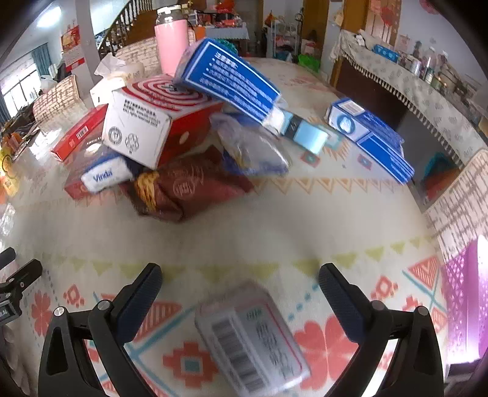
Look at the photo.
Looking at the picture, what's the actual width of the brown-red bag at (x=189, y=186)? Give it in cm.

4.0 centimetres

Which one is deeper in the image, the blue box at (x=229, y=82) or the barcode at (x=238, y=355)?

the blue box

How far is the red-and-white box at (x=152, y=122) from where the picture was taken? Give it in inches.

3.5 inches

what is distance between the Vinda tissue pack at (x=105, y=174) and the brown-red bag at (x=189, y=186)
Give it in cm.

6.8 centimetres

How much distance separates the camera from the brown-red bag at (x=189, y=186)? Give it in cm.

11.5 centimetres

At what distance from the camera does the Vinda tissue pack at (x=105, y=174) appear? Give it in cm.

11.0 centimetres

